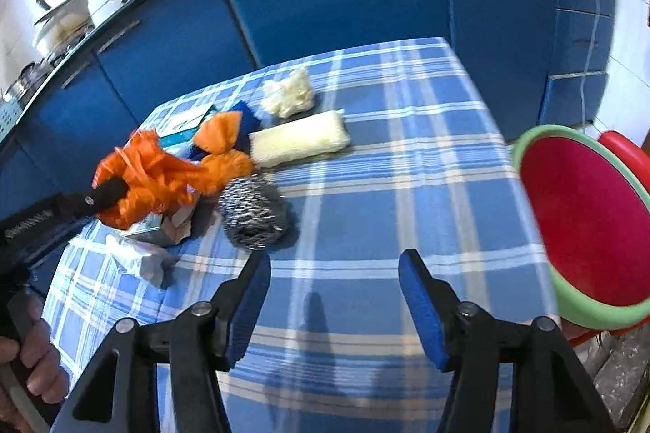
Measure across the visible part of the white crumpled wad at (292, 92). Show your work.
Physical span ≈ 6.1 cm
Opposite edges: (259, 106), (312, 85)
Span in pixels = √((312 − 259)² + (106 − 85)²) = 57 px
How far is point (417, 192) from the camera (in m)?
0.191
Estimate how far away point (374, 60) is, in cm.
33.9
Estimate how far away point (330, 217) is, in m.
0.197
